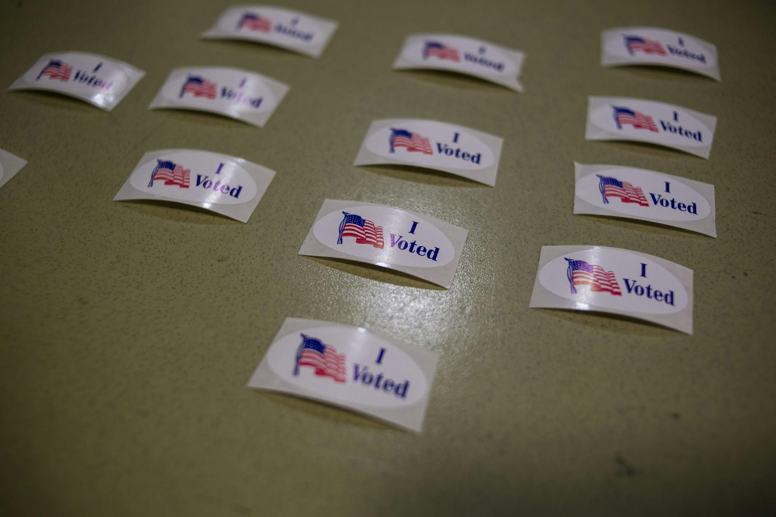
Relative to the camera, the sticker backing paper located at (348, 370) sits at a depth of 22 centimetres.
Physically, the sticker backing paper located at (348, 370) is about 5 centimetres in length.
